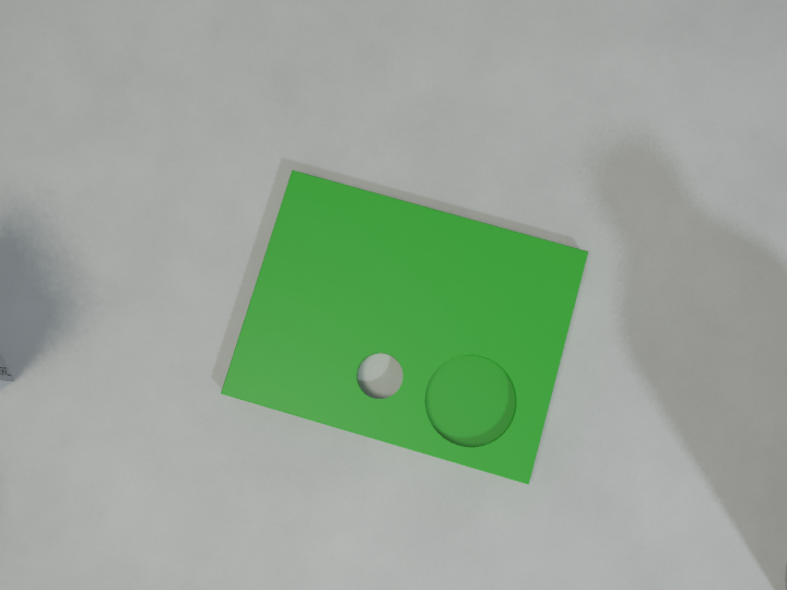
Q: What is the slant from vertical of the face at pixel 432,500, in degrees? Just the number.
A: 90
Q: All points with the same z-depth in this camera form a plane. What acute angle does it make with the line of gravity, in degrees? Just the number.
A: 82
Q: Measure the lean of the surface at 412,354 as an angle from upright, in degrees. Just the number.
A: 90
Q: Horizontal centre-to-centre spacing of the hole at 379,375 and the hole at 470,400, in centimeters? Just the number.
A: 3.9
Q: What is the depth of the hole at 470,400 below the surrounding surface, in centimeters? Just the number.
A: 0.4
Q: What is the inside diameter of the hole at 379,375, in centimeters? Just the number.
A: 1.9
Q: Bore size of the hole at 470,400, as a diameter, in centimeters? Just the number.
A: 3.8
